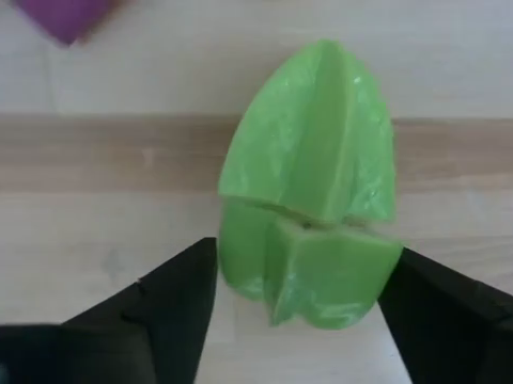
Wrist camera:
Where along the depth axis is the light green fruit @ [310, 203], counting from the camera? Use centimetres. About 8.3 cm.
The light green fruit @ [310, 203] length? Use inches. About 2.9 in.
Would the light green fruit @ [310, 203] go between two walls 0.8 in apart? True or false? False.
